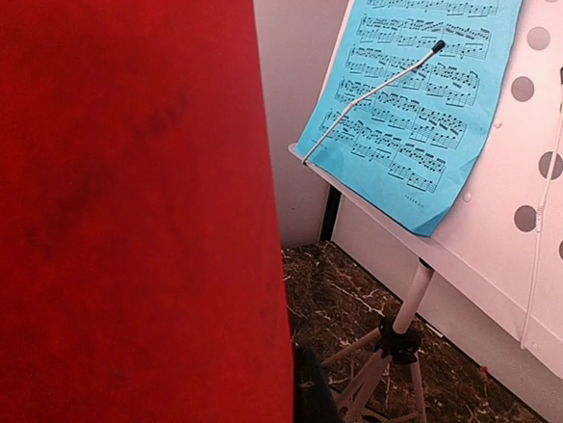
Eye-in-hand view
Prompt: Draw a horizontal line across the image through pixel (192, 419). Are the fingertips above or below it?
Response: Above.

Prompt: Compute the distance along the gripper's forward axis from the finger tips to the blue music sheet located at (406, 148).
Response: Around 20.7 cm.

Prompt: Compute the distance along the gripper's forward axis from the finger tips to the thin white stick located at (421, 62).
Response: Around 23.1 cm.

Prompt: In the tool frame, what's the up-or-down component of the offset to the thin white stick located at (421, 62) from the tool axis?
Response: 7.8 cm up.

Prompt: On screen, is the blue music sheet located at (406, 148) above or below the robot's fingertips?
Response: Above.

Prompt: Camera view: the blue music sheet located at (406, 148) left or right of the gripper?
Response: Right.

